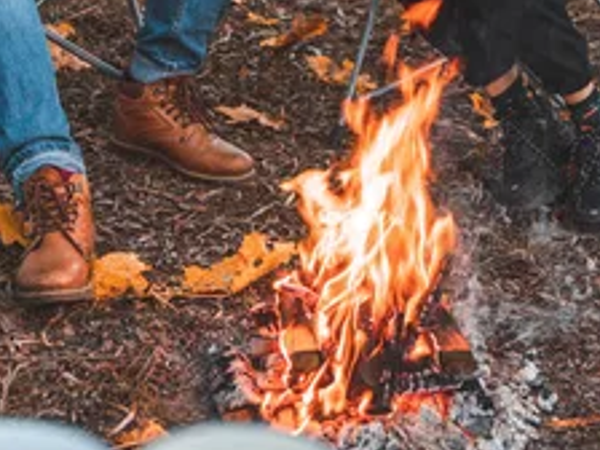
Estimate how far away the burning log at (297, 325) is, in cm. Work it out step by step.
Endpoints: (281, 285), (308, 373)
Physical size ≈ 13.5 cm
Size in the image = √((308 − 281)² + (373 − 285)²) = 92 px
Focal length ≈ 1760 px
Distance = focal length × physical size / size in the image = 1760 × 13.5 / 92 = 258.3 cm
